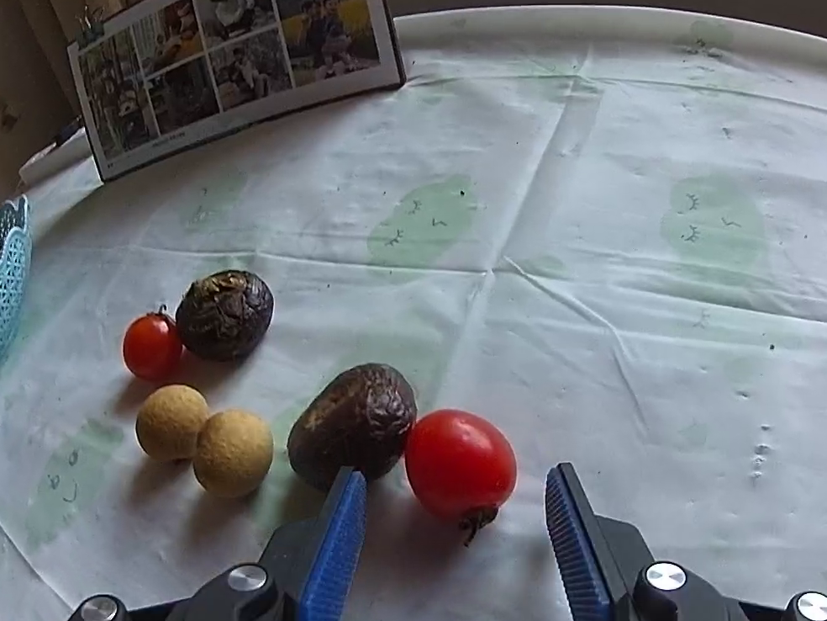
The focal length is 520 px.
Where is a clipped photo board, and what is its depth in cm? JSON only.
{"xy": [281, 29], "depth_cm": 31.5}
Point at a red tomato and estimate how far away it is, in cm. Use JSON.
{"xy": [155, 347], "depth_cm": 18.0}
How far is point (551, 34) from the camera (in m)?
0.344
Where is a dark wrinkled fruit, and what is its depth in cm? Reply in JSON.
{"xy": [360, 423], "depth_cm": 12.8}
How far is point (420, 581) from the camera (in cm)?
12.2
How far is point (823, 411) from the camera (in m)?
0.126
